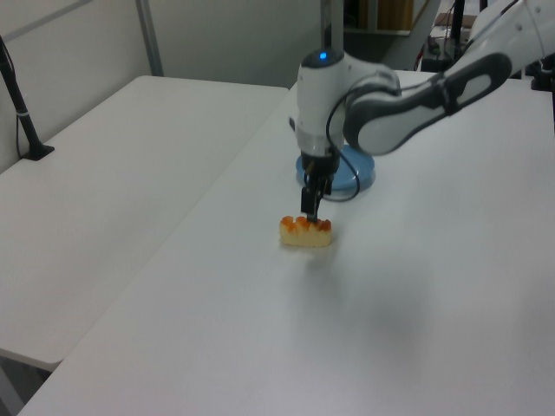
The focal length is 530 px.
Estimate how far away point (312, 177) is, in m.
0.994
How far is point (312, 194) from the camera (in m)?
0.981
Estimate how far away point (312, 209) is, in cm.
100.1
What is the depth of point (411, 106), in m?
0.785
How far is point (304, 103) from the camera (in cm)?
88.3
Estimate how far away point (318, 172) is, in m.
0.981
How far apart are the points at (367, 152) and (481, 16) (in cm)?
26.0
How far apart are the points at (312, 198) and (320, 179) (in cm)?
4.2
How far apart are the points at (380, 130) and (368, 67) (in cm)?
13.0
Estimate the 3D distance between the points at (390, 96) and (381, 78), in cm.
5.8
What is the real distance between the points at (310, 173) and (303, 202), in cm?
5.5
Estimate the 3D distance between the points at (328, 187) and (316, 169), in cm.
13.9
